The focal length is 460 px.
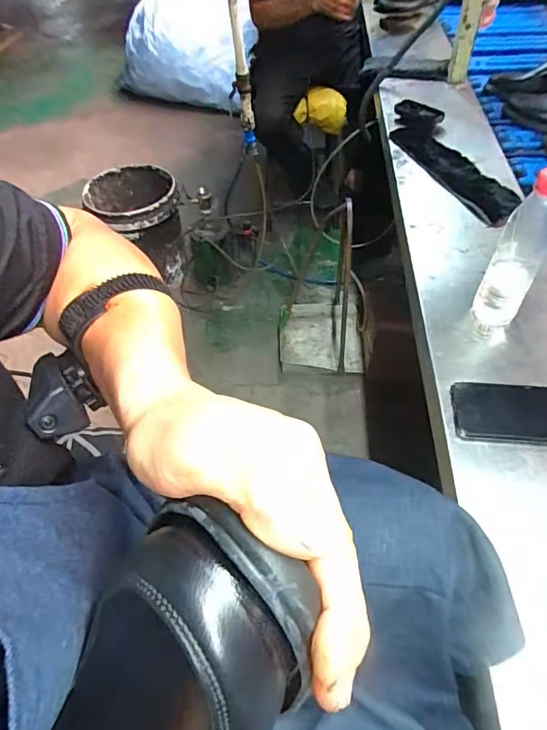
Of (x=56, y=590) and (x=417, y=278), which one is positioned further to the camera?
(x=417, y=278)

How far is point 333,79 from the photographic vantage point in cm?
175.0

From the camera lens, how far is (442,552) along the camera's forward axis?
43.0 cm

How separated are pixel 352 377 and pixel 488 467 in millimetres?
1087

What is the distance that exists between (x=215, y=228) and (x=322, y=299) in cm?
52.0

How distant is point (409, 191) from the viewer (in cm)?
94.3

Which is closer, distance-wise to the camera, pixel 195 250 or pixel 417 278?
pixel 417 278

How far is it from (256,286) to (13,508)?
181.2 centimetres

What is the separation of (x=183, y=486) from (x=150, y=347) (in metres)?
0.103

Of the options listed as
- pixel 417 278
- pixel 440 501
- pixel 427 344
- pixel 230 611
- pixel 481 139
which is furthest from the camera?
pixel 481 139

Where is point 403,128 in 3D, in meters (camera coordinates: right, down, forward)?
(0.315, -0.569, 1.092)

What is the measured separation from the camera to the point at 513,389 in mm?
609

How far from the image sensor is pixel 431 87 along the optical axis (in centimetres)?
126.1

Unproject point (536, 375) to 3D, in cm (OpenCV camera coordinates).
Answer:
(35.5, 1.4, 61.7)

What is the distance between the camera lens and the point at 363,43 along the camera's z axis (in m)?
1.706

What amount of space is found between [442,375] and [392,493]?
0.220 meters

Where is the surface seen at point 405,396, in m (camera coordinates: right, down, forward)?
(0.413, 0.097, 1.445)

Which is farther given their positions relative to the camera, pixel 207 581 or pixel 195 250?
pixel 195 250

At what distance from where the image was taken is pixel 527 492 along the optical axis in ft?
1.741

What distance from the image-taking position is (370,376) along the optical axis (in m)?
1.589

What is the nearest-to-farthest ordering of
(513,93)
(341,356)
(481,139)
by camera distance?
(481,139), (513,93), (341,356)

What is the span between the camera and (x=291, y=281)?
2017mm

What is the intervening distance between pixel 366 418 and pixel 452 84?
39.68 inches
